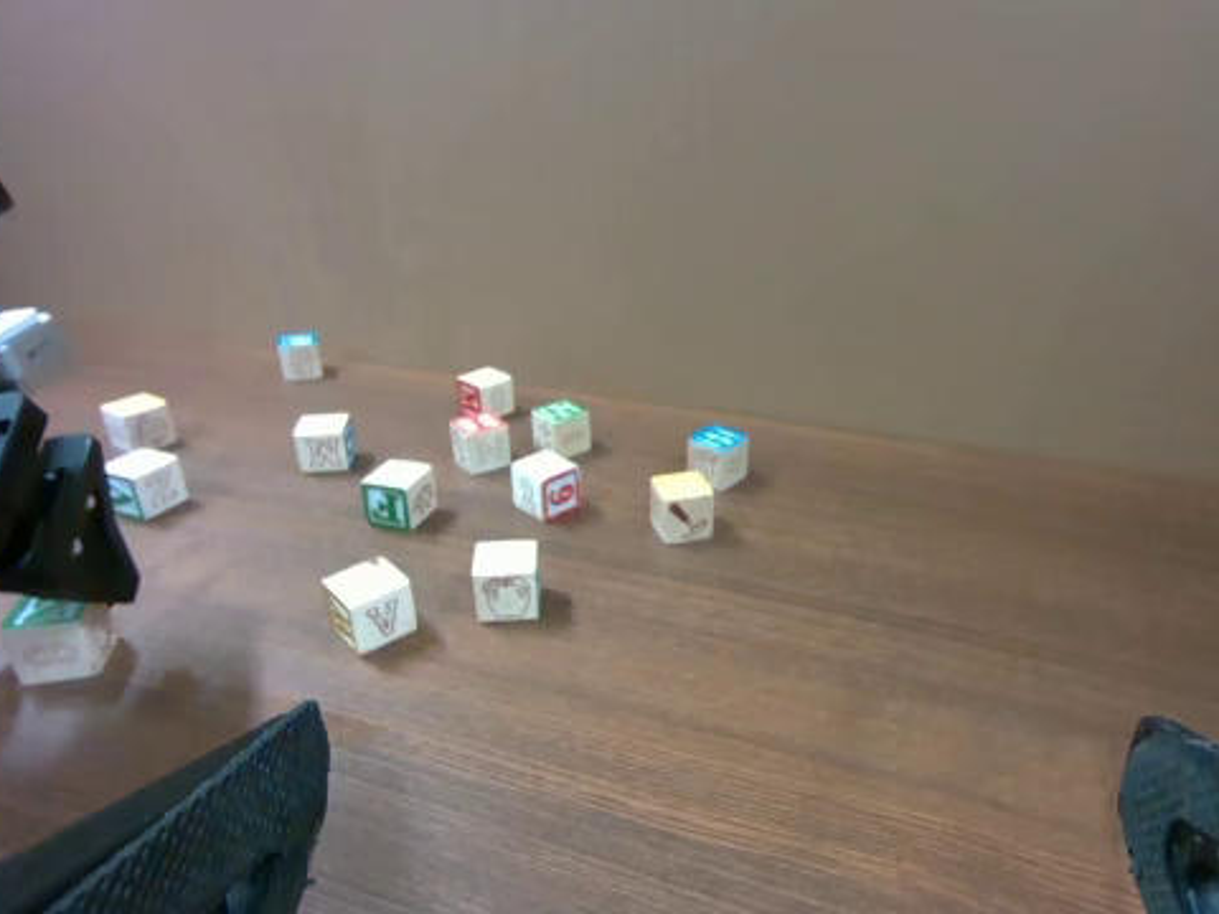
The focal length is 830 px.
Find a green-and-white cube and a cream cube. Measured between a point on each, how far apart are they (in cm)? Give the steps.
Green-and-white cube: at (59, 638), depth ~ 35.2 cm
Cream cube: at (369, 587), depth ~ 38.2 cm
Gap across the image ~ 12.4 cm
Depth gap = 38.2 - 35.2 = 3.0 cm
Distance = sqrt(gap across the image**2 + depth gap**2) = sqrt(12.4**2 + 3.0**2) = 12.8 cm
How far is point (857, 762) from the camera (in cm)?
33.5
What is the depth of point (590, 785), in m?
0.321
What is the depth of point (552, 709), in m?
0.357
